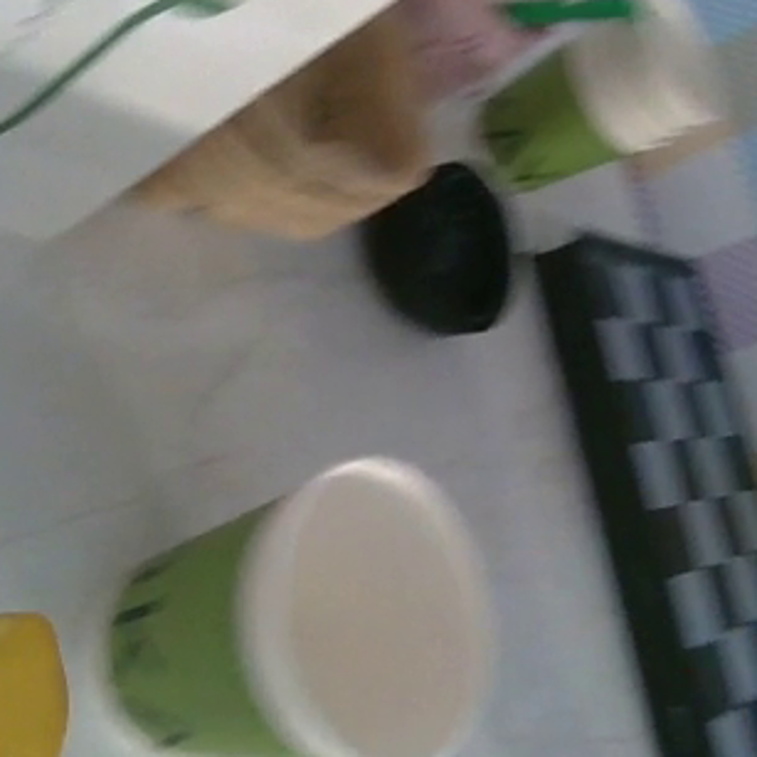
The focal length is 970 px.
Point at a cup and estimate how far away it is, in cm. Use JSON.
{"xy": [314, 632], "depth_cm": 25.8}
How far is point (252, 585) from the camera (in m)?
0.26
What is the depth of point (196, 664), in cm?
26.9
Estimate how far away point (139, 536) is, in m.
0.35
